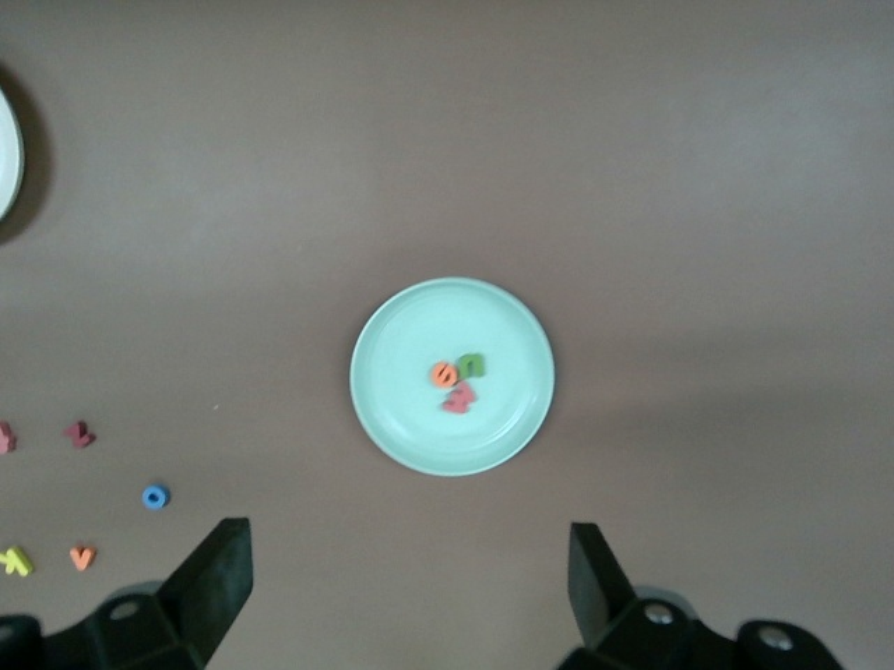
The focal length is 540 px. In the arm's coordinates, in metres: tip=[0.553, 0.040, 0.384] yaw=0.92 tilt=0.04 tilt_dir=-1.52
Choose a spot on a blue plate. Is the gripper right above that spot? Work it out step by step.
Blue plate: at (451, 317)
Spot straight below the gripper: (447, 342)
Offset right in the image ≈ 0.004 m
Offset up in the image ≈ 0.026 m
Image right, in the arm's axes = (cos(yaw), sin(yaw)) = (cos(0.92), sin(0.92)) = (0.606, 0.796)
Image up, in the arm's axes = (-sin(yaw), cos(yaw)) = (-0.796, 0.606)
Move = offset right · image right + offset up · image up = 0.004 · (0.606, 0.796) + 0.026 · (-0.796, 0.606) = (-0.018, 0.019) m
Goal = tip + move = (0.553, 0.040) + (-0.018, 0.019) = (0.535, 0.059) m
Length of the move = √((-0.018)² + 0.019²) = 0.026 m
Lined up (within 0.02 m)? 0.026 ≥ 0.02, so no
